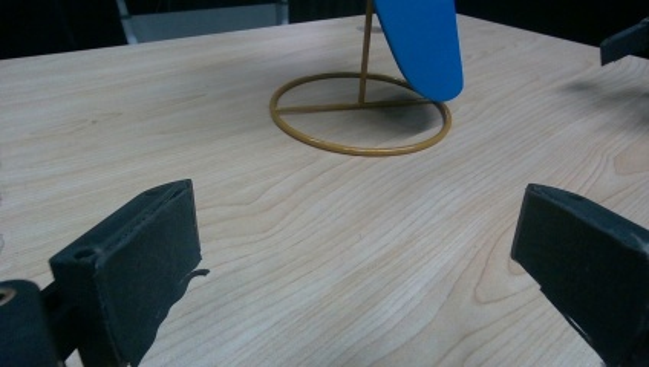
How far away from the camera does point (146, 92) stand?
31.3 cm

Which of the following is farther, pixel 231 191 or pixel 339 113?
pixel 339 113

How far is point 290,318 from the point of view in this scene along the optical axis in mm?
139

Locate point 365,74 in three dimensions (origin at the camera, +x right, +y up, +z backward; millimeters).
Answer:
(34, 94, -283)

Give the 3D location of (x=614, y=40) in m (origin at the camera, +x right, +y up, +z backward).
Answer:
(0.283, 0.140, -0.323)

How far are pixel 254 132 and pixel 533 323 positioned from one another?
21.2 cm

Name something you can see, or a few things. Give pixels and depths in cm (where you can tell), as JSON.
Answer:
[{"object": "wire stand", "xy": [360, 113]}, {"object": "blue brim", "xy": [423, 46], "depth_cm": 22.7}]

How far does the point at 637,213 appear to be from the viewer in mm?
201

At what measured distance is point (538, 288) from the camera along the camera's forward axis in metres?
0.155

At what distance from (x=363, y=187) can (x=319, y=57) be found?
261mm

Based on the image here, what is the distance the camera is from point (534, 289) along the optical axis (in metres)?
0.155

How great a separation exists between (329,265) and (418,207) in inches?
2.74

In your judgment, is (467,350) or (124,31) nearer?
(467,350)

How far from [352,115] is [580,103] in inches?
9.53

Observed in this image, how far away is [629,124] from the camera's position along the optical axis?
0.299 metres

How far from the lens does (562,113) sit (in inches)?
12.26

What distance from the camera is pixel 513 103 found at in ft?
1.070

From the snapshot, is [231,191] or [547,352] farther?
[231,191]
